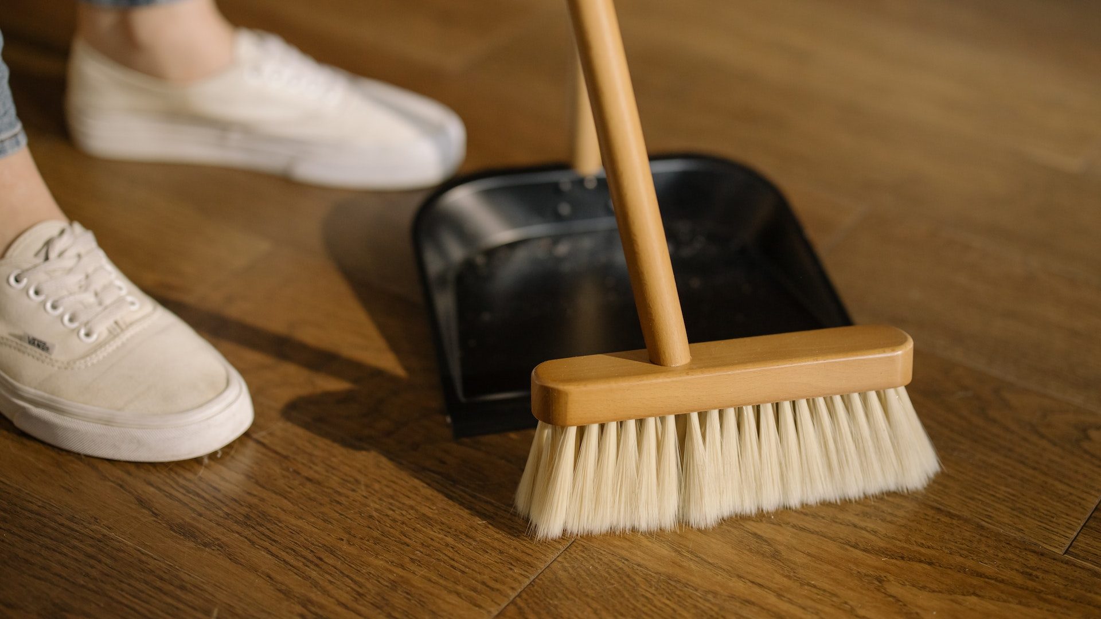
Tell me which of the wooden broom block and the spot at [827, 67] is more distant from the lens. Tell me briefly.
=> The spot at [827, 67] is the more distant one.
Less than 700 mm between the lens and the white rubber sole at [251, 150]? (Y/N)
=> N
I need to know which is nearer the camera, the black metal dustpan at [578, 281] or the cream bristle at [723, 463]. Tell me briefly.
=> Looks like the cream bristle.
